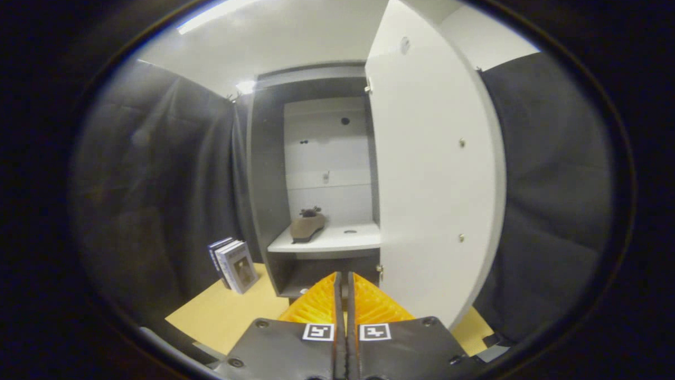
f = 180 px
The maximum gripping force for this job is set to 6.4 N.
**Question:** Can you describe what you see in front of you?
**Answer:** I see a tall cabinet with its door swung open to the right and a brownish object resting on a shelf inside. A few books stand on a tan surface to the left, and dark curtains hang on both sides. My gripper, with its orange fingers and black-and-white markers, is at the bottom of the view.

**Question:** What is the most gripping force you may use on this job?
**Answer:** 6.4 N

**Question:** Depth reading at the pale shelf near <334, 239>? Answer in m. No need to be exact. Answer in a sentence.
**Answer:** Along the camera's viewing axis, the pale shelf near <334, 239> is 0.54 metres out.

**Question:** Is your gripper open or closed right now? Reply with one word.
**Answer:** Closed

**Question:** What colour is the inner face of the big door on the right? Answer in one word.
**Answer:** White

